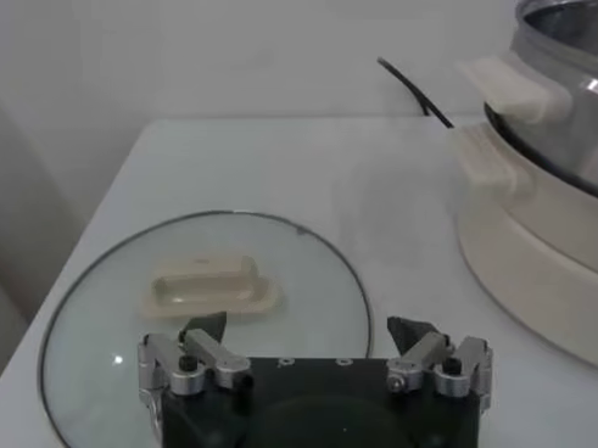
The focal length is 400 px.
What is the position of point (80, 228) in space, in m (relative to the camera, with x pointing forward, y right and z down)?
(0.761, -0.424, 0.008)

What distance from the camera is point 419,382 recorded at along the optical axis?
0.150 metres

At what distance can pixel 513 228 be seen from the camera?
334mm

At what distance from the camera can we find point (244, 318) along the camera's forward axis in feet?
1.165

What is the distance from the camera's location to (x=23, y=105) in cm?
60.1

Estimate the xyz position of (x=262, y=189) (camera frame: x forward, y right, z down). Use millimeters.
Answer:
(504, -47, -44)

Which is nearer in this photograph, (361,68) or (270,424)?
(270,424)

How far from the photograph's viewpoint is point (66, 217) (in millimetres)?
741

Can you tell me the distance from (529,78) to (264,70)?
1.319 feet

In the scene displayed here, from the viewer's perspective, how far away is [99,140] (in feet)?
2.124

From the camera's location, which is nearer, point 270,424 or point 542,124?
point 270,424

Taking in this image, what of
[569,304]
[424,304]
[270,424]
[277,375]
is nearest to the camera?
[270,424]

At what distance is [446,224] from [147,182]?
37.2 centimetres

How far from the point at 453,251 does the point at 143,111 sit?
1.630 feet

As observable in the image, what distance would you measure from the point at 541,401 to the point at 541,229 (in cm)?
13.2

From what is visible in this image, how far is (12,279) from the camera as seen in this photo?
2.753 ft

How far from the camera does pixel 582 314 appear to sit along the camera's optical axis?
1.009ft

